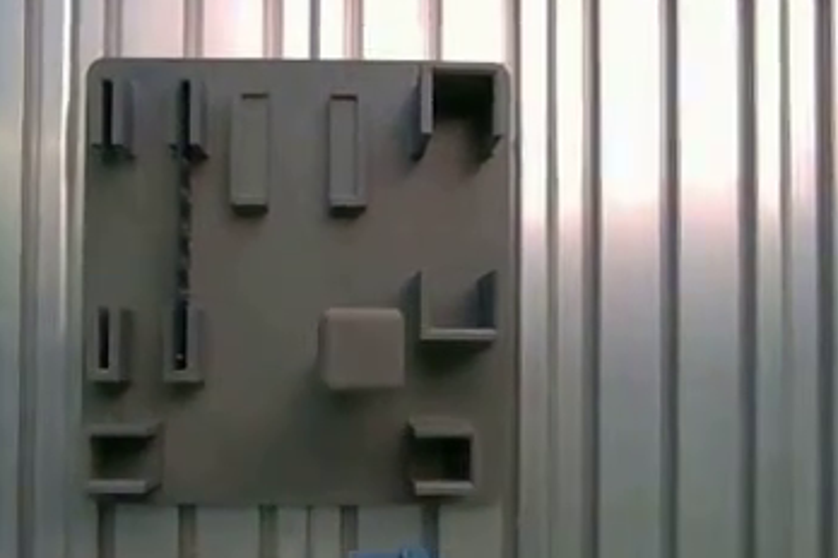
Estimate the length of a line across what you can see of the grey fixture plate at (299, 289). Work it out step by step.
Actual span ≈ 21.4 cm
Edge pixels: (291, 504), (305, 62)
Apparent span = √((305 − 291)² + (504 − 62)²) = 442 px
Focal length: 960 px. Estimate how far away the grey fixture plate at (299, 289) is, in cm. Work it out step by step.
Depth = focal length × actual span / apparent span = 960 × 21.4 / 442 = 46.5 cm
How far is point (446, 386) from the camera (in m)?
0.465
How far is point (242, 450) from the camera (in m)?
0.460
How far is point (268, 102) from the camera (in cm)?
45.5
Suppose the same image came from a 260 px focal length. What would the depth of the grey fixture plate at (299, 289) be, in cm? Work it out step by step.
Depth = focal length × actual span / apparent span = 260 × 21.4 / 442 = 12.6 cm
